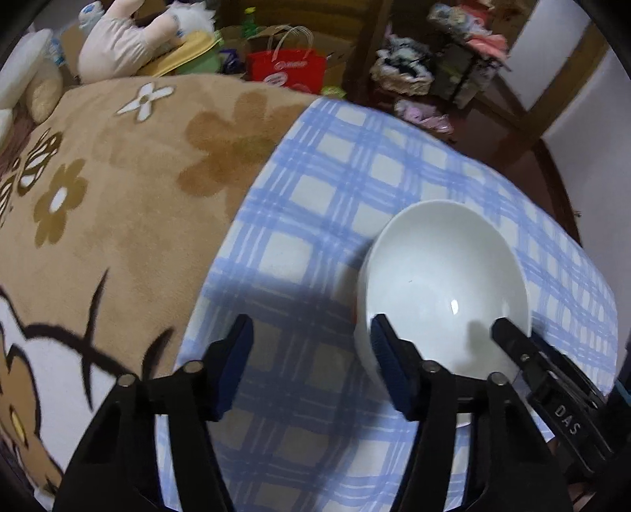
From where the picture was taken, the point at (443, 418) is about 49 millimetres away.
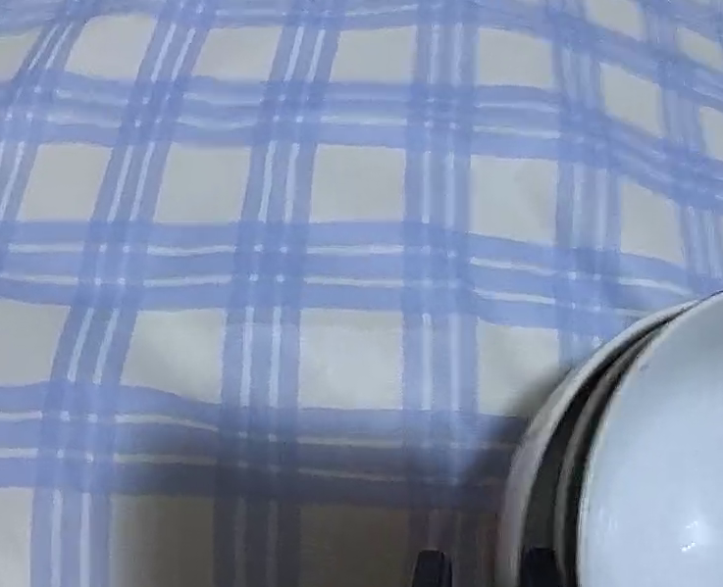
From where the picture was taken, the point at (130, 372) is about 158 millimetres away.
